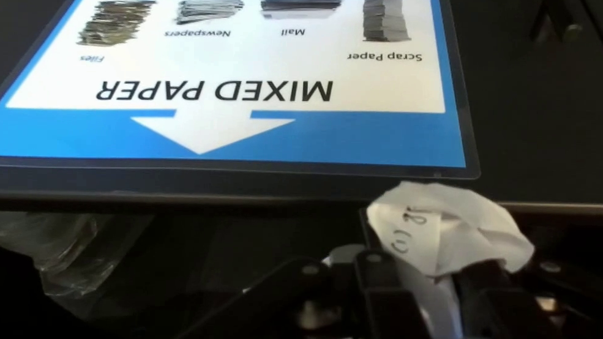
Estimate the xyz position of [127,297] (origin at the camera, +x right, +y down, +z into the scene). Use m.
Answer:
(-0.173, 0.127, 0.450)

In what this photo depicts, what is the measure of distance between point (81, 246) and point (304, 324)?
0.310m

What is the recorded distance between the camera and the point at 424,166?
0.738ft

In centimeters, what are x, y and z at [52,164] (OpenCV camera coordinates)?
(-13.4, -0.2, 24.6)

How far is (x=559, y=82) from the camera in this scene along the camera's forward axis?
0.835ft

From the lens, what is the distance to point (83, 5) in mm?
346

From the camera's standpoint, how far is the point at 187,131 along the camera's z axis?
25.2 cm

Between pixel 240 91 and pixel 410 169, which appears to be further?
pixel 240 91

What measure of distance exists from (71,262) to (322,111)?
25.6cm

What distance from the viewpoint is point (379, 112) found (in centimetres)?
25.0

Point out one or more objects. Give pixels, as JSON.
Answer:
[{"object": "white crumpled paper", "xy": [452, 228]}, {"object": "clear liner", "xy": [73, 247]}]

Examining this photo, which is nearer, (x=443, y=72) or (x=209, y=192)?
(x=209, y=192)

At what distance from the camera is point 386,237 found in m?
0.137

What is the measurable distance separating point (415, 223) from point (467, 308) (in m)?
0.036

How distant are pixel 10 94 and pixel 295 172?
0.629 feet

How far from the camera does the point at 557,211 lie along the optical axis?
8.18 inches

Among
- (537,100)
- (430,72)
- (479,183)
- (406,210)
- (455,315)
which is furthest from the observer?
(430,72)

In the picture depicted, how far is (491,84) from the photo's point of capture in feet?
0.846
